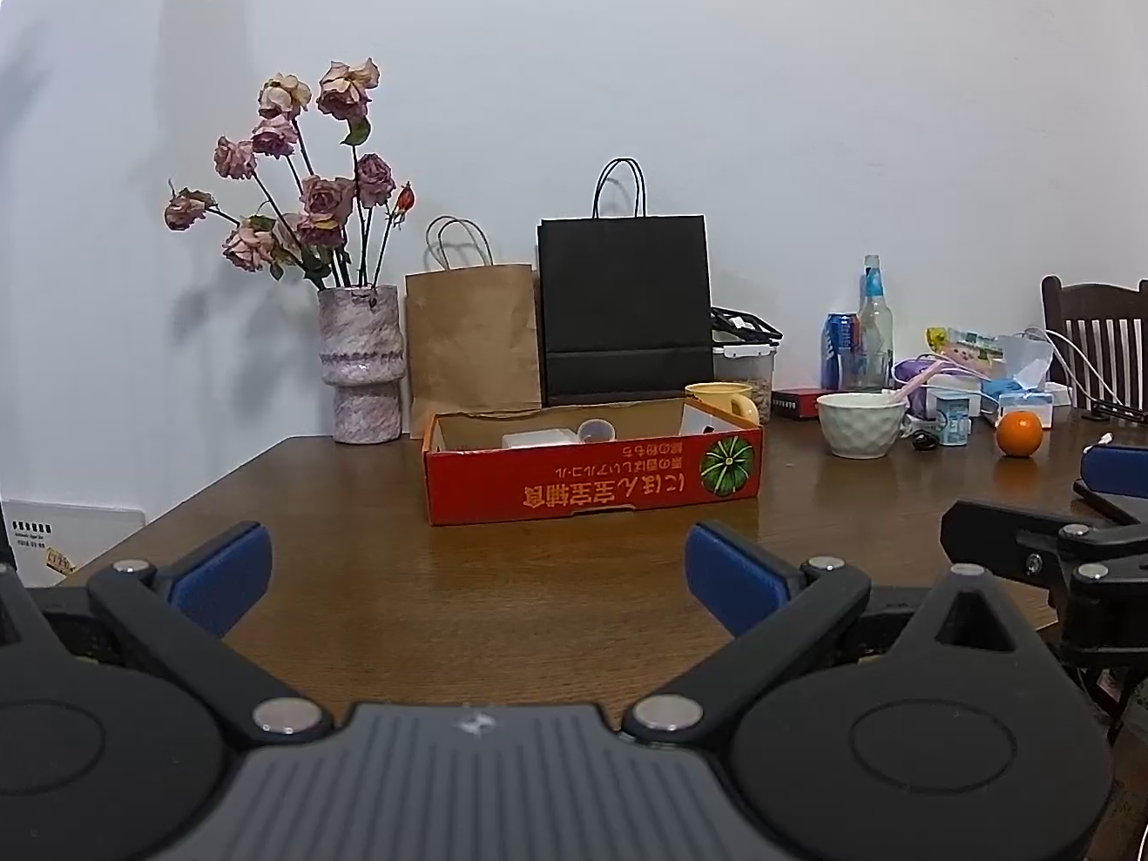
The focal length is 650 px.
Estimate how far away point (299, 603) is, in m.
0.43
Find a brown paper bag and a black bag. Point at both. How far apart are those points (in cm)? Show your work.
Brown paper bag: at (471, 321), depth ≈ 100.5 cm
Black bag: at (625, 285), depth ≈ 93.8 cm
Gap in the image plane ≈ 23.3 cm
Depth gap = 100.5 - 93.8 = 6.7 cm
Straight-line distance = sqrt(gap in the image plane^2 + depth gap^2) = sqrt(23.3^2 + 6.7^2) = 24.2 cm
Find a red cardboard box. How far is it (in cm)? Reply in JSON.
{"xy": [674, 451], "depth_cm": 58.4}
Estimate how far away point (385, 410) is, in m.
0.99
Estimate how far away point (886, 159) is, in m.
0.98
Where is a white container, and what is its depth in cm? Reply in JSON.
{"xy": [737, 360], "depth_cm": 93.6}
